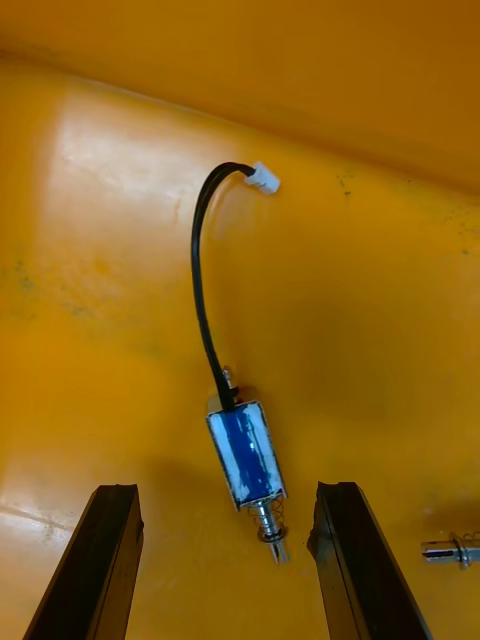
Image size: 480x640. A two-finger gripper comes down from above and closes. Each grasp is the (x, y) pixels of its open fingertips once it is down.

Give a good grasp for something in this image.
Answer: [[171, 415], [297, 381]]

